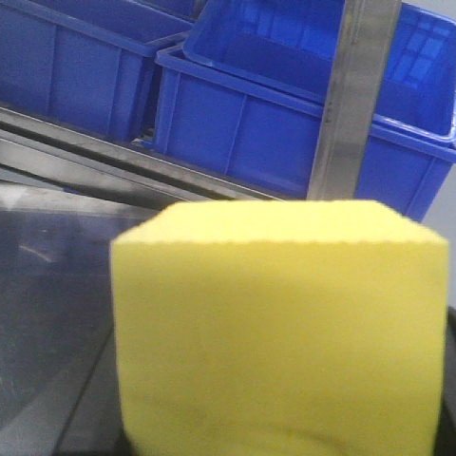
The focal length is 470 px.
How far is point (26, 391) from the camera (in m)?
0.365
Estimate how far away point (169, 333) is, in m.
0.080
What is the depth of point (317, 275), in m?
0.076
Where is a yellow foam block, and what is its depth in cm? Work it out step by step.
Pixel: (281, 332)
Endpoints: (115, 328), (445, 328)
Size in pixels = 445 - 115 = 330 px
Physical size: about 5.6 cm
Distance = focal length * physical size / size in pixels = 470 * 5.6 / 330 = 8.0 cm
